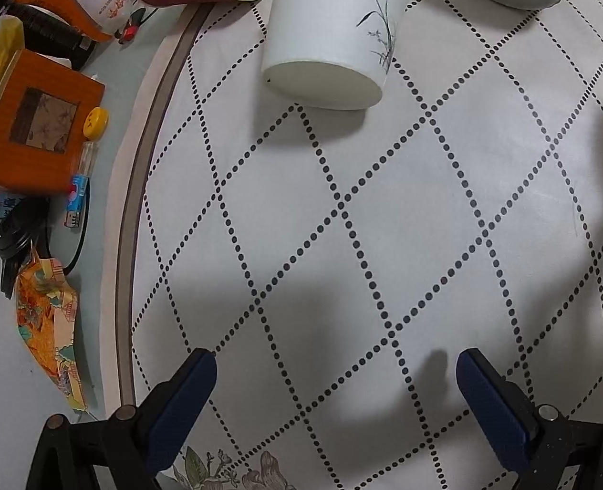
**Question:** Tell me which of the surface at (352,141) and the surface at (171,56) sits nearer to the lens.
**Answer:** The surface at (352,141).

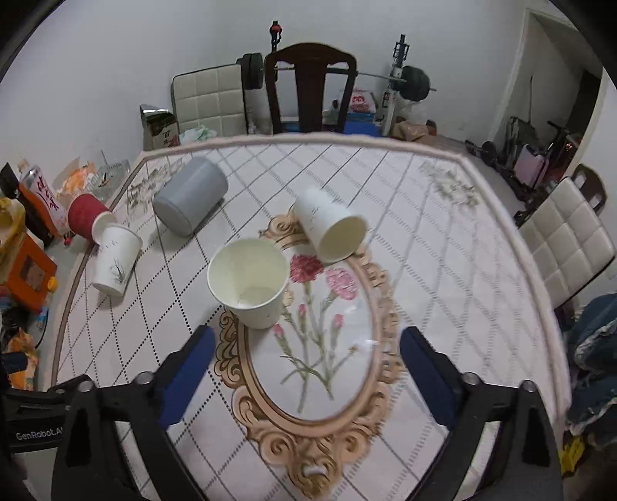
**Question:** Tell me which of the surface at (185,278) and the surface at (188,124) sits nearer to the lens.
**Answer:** The surface at (185,278).

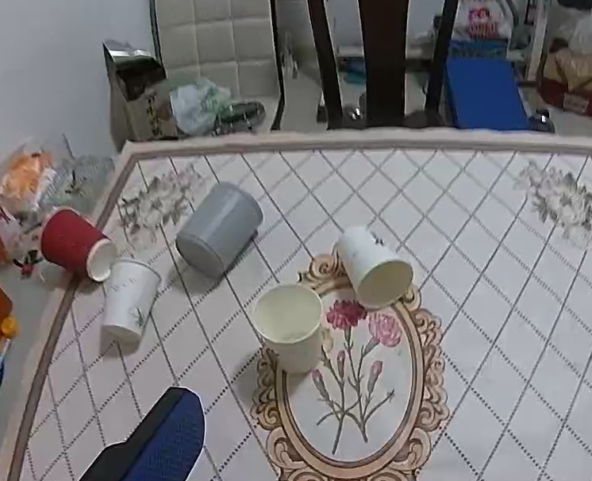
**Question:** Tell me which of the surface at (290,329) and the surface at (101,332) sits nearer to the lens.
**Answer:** The surface at (290,329).

